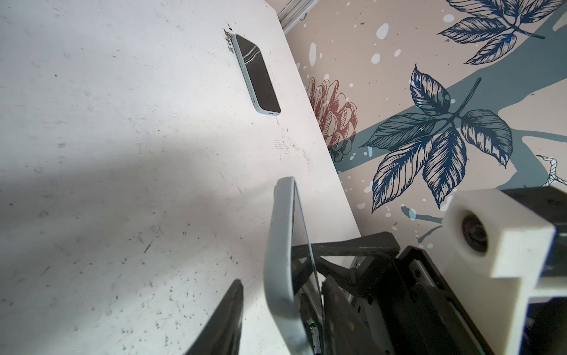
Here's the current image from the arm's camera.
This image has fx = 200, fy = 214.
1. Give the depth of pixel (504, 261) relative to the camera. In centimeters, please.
8.8 cm
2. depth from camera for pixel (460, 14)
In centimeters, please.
43.6 cm
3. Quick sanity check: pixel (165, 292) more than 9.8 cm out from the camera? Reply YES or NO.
YES
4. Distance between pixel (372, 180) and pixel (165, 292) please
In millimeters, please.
564 mm
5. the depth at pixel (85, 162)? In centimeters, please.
15.6 cm
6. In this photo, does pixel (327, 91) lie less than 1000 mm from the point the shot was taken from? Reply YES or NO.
YES
